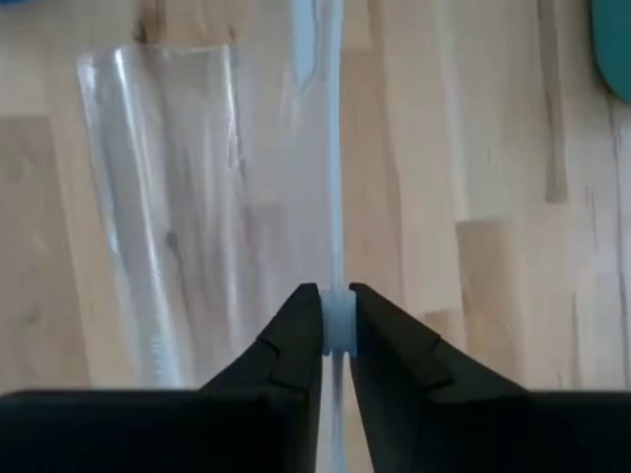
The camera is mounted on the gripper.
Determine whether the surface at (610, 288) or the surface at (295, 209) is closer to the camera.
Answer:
surface at (295, 209)
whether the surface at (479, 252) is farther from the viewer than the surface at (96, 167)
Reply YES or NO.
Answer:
YES.
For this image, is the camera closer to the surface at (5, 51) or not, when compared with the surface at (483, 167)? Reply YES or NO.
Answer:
YES.
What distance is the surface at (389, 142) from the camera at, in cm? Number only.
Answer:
25.5
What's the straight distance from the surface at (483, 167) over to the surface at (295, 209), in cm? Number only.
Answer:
12.5
